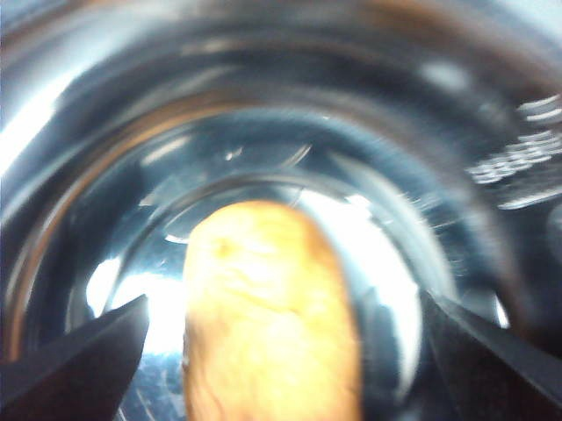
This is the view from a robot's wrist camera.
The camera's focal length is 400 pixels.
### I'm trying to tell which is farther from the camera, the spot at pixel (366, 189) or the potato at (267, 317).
spot at pixel (366, 189)

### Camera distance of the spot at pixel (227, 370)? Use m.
0.099

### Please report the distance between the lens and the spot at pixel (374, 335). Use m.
0.161

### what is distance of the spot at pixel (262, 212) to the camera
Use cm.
11.4

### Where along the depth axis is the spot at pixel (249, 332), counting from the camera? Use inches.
3.9

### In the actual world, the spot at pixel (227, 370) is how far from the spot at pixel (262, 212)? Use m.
0.043

